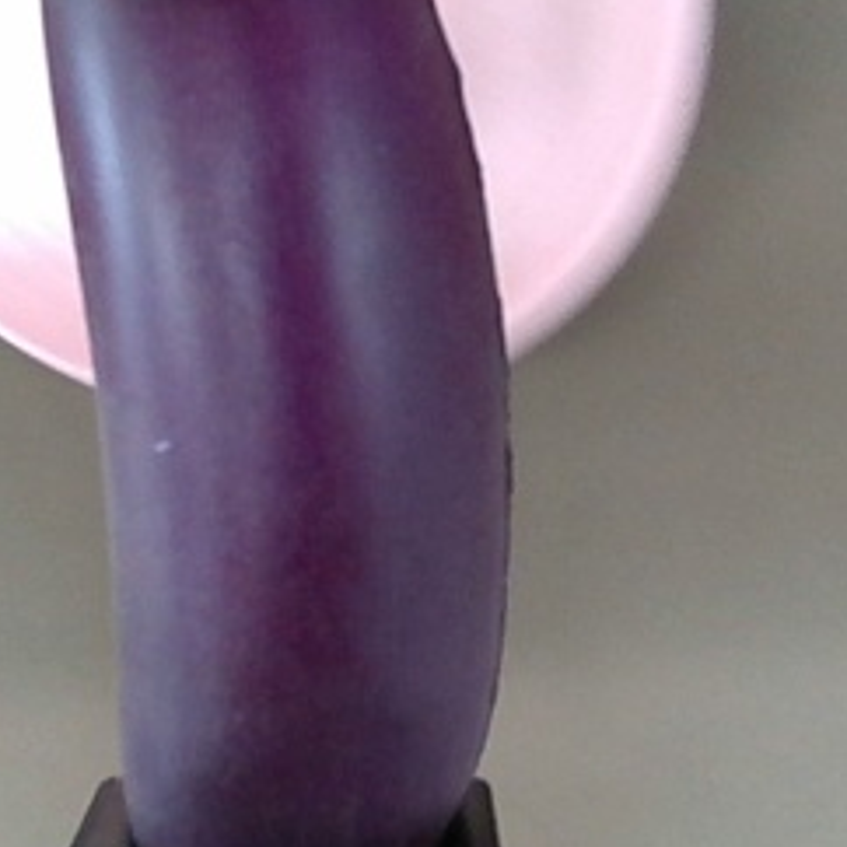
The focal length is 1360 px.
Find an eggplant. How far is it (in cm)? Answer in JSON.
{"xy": [260, 103], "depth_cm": 11.1}
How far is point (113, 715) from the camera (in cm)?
42.1
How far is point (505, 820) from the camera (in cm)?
43.1
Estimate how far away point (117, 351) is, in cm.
12.2
